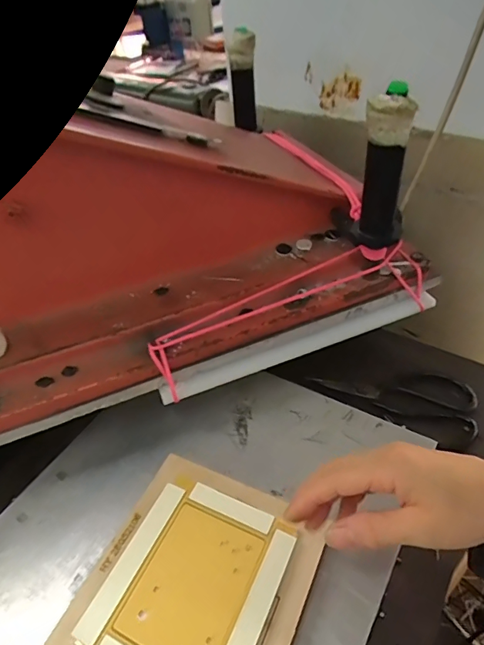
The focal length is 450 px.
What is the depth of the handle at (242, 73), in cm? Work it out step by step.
Edges: (241, 26), (242, 129)
Real size ~ 13.7 cm
Size in the image = sqrt((242 - 241)**2 + (129 - 26)**2) = 103 px
Depth = focal length * real size / size in the image = 450 * 13.7 / 103 = 59.9 cm
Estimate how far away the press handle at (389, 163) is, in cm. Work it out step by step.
Edges: (392, 80), (381, 248)
Real size ~ 14.8 cm
Size in the image = sqrt((392 - 381)**2 + (248 - 80)**2) = 168 px
Depth = focal length * real size / size in the image = 450 * 14.8 / 168 = 39.6 cm
